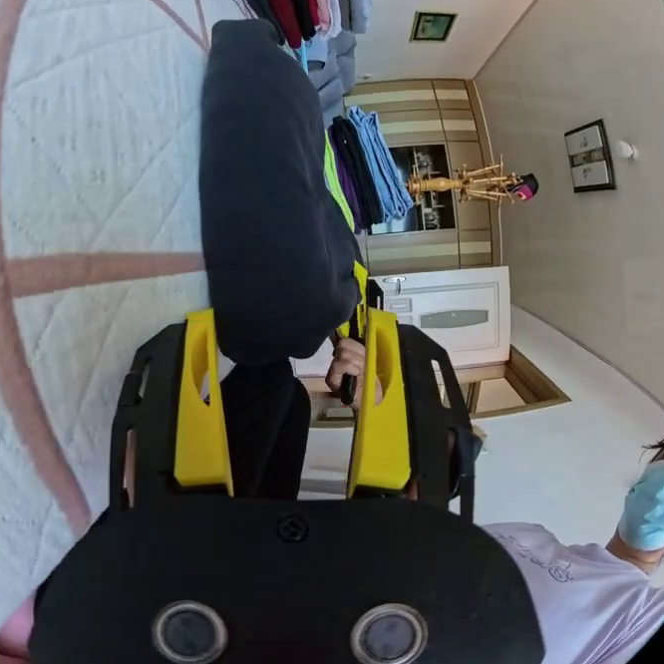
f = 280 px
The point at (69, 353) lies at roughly 79 mm from the camera.
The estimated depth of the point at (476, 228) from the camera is 4144 mm.
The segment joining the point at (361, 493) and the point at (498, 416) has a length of 2337 mm.
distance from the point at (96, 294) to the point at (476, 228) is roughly 5037 mm
